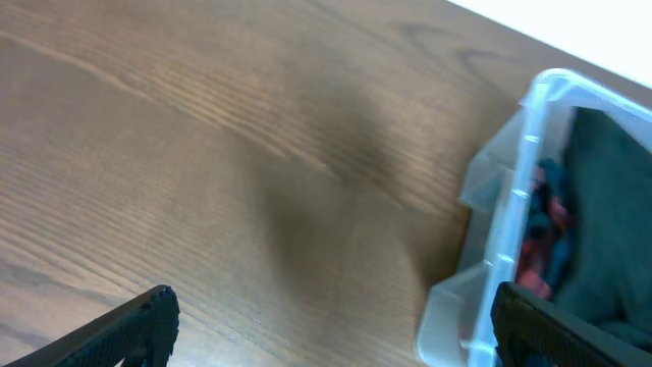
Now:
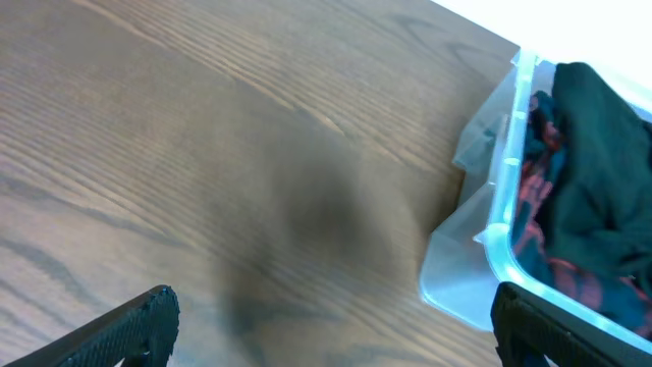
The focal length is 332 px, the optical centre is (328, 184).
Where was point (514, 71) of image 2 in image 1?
[523, 117]
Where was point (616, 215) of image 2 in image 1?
[627, 308]
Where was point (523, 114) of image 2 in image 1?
[523, 193]
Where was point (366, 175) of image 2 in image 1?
[363, 226]
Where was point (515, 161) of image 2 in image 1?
[509, 259]
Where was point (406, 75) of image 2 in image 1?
[410, 99]
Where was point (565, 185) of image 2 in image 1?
[567, 282]
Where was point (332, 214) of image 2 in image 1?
[327, 274]
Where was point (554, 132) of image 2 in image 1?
[561, 210]
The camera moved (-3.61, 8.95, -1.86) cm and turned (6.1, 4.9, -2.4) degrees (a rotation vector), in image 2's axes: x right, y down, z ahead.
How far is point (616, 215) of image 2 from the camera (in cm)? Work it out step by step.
In image 1: (627, 308)
Lens distortion: small
Without the rotation = (627, 308) rotated by (-6.1, -4.9, 2.4) degrees = (586, 351)
Parallax in y = 351 - 215 = 136 px
Pixels from centre = 351 - 184 = 167 px
Depth = (focal length * move down - pixels from centre * move ahead) / parallax = (332 * 8.95 - 167 * (-1.86)) / 136 = (2971.4 - (-310.62)) / 136 = 3282.02 / 136 = 24.1 cm
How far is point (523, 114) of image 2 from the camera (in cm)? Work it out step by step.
In image 1: (523, 193)
Lens distortion: small
Without the rotation = (523, 193) rotated by (-6.1, -4.9, 2.4) degrees = (487, 235)
Parallax in y = 235 - 114 = 121 px
Pixels from centre = 235 - 184 = 51 px
Depth = (focal length * move down - pixels from centre * move ahead) / parallax = (332 * 8.95 - 51 * (-1.86)) / 121 = (2971.4 - (-94.86)) / 121 = 3066.26 / 121 = 25.3 cm
